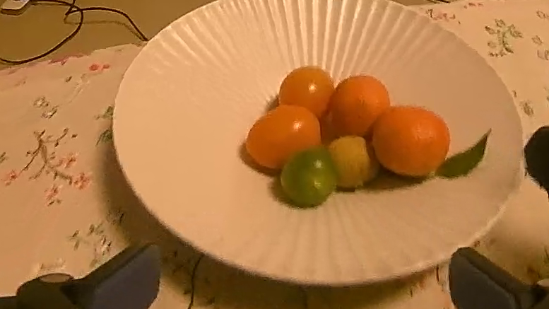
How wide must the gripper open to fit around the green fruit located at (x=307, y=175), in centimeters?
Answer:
2.7 centimeters
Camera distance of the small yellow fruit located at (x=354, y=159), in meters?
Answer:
0.260 meters
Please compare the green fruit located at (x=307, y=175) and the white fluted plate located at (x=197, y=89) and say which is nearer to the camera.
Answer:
The green fruit
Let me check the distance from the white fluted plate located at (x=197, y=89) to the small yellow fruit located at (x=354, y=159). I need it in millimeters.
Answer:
98 millimeters
